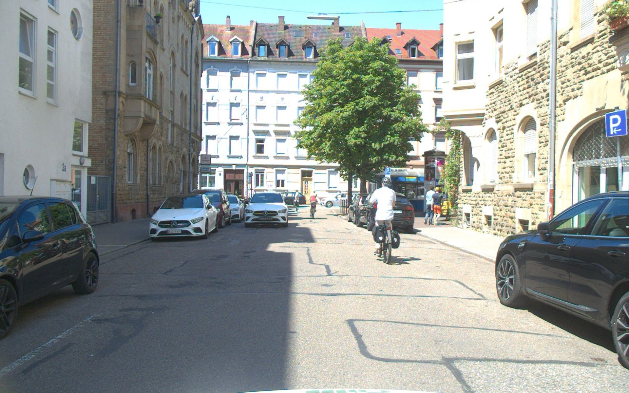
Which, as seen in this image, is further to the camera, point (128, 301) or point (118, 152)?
point (118, 152)

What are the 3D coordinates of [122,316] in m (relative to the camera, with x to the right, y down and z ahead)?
(-2.40, 1.43, 6.45)

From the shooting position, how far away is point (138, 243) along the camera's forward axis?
52.8 ft

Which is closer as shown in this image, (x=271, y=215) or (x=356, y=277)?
(x=356, y=277)

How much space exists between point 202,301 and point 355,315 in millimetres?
2255

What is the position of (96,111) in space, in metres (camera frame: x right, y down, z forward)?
(-9.55, -3.35, 22.58)

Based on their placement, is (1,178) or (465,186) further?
(465,186)

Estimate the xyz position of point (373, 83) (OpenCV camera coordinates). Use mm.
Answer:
(3154, -6132, 31027)

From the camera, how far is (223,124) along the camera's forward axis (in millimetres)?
60044

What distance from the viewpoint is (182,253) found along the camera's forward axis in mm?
13035

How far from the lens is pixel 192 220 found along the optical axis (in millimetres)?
16647

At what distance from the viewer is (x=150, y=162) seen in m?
27.7

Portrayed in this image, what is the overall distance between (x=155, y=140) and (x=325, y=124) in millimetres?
9893

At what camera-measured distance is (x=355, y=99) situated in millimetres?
31375

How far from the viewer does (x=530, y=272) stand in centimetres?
704

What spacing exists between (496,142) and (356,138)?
11889 mm

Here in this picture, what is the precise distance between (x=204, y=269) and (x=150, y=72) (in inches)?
704

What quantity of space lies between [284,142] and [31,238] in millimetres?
54723

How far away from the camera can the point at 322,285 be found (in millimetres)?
8566

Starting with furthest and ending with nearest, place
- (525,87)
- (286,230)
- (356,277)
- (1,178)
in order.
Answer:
(286,230)
(525,87)
(1,178)
(356,277)

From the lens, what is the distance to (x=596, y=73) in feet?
43.2

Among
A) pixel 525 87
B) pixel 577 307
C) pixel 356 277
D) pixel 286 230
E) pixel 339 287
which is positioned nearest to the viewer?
pixel 577 307

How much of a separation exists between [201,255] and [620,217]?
9.41 meters
